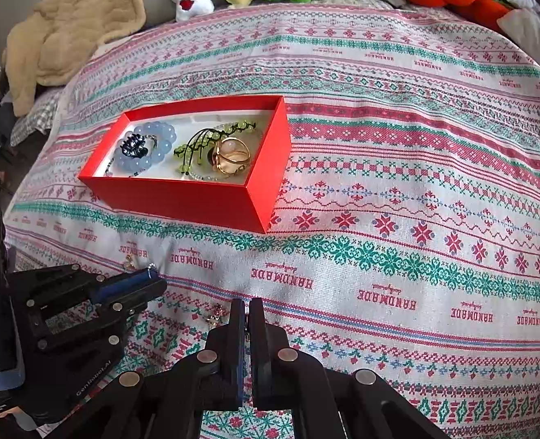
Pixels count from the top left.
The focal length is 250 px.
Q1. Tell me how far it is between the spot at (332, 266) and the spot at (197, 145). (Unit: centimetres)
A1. 13.3 centimetres

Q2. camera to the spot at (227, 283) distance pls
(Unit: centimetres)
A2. 16.8 centimetres

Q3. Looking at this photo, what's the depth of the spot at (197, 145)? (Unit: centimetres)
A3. 18.4 centimetres

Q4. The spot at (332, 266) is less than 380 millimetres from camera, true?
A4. Yes

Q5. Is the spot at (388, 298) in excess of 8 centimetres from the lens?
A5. Yes

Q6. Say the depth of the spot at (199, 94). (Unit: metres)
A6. 0.281 metres

